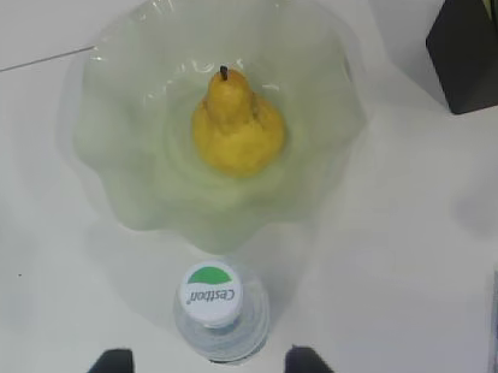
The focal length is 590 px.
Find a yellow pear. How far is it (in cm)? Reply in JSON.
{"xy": [238, 129], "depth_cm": 43.1}
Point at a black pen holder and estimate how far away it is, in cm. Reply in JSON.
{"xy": [485, 71], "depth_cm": 41.9}
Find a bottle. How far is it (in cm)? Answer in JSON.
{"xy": [220, 303], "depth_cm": 28.9}
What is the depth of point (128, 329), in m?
0.47
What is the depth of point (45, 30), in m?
0.55
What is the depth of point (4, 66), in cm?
54.2
